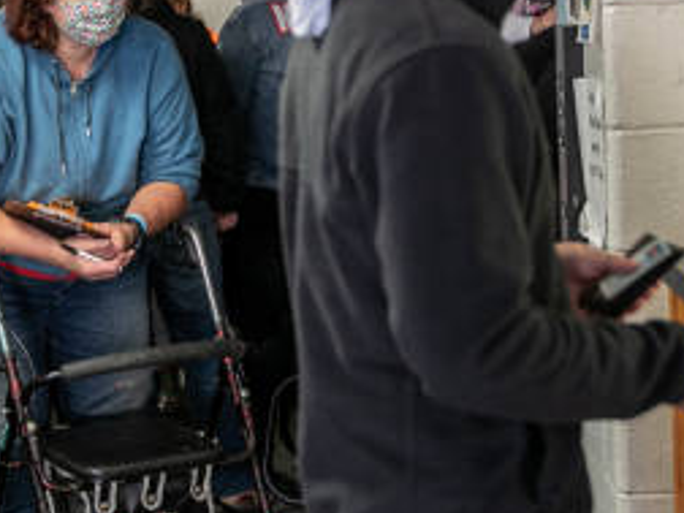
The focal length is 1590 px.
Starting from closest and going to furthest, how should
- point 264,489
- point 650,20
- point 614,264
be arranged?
1. point 614,264
2. point 650,20
3. point 264,489

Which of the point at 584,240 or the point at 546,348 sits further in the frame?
the point at 584,240

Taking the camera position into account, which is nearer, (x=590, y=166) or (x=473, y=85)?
(x=473, y=85)

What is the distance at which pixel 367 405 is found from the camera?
1506mm

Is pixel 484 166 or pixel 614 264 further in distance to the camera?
pixel 614 264

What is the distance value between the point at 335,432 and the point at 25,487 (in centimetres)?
212

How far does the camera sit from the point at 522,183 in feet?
4.75

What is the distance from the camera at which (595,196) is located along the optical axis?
2737 mm

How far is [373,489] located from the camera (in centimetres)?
151

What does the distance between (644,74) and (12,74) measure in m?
1.32

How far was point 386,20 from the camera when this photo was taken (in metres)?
1.42

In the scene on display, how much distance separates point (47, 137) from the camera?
326cm

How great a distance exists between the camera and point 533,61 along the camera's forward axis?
3308mm

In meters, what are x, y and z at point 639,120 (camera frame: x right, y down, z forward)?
(0.48, -0.22, 2.58)

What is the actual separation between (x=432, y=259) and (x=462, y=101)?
138 millimetres

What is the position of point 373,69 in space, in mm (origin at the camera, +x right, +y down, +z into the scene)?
(27, -165, 1391)

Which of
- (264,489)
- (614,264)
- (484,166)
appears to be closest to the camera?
(484,166)

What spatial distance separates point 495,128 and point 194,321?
2887mm

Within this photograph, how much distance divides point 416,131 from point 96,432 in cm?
201

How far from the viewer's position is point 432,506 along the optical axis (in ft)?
4.90

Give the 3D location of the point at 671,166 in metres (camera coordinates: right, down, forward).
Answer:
(0.53, -0.15, 2.60)

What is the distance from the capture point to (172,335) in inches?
168

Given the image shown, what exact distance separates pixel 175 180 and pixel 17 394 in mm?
603
